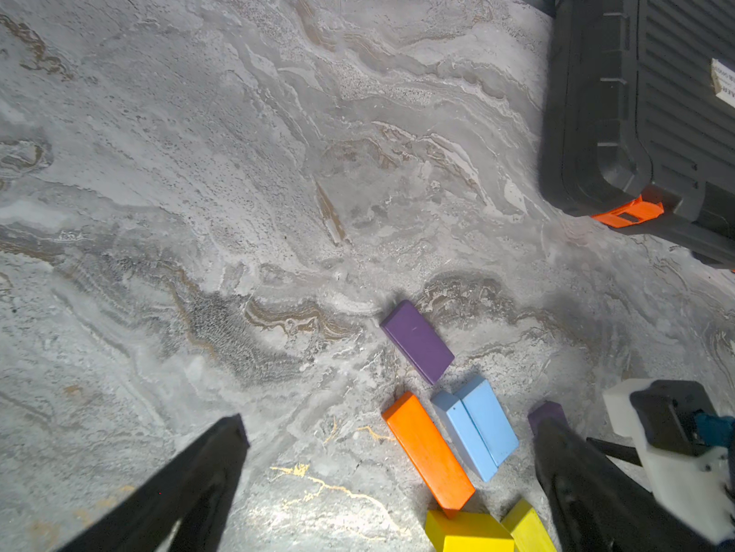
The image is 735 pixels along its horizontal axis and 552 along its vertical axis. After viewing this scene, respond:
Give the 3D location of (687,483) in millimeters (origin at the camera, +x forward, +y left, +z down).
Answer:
(175, -192, 116)

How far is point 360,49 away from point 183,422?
0.309 m

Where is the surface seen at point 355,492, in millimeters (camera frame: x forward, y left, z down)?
(237, 8, 150)

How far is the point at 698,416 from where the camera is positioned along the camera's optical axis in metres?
0.185

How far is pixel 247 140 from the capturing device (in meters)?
0.242

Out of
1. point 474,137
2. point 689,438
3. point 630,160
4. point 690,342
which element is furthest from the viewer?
point 690,342

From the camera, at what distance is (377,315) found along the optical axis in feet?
0.830

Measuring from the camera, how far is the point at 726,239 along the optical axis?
0.967ft

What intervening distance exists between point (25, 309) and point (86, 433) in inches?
3.10

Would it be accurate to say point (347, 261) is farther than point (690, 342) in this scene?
No

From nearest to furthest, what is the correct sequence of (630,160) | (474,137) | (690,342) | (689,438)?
(689,438)
(630,160)
(474,137)
(690,342)

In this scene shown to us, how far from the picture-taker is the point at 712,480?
0.168 m

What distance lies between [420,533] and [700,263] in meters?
0.443

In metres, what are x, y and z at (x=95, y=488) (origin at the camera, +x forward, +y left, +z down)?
(0.203, 0.162, 0.119)

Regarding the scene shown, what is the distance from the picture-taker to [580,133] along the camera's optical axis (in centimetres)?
25.5

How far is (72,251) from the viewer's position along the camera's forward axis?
0.211 metres

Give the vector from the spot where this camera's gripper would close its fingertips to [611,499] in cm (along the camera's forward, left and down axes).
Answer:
(-3.3, -4.5, -0.2)

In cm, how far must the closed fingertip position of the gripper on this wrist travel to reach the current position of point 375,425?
16.0

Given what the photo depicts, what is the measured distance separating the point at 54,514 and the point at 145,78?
26.5cm

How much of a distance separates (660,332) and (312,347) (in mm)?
383

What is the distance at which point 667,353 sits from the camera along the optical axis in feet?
1.073

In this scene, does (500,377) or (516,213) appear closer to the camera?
(500,377)

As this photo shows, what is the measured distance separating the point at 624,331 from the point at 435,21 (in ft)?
1.191

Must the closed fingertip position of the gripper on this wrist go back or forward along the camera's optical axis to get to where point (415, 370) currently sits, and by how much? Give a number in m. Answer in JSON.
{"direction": "forward", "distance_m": 0.149}

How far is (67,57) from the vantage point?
0.720 feet

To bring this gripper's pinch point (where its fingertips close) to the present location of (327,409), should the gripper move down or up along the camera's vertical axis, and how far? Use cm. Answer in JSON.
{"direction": "down", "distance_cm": 4.6}

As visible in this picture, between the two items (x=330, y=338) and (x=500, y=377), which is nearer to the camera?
(x=330, y=338)
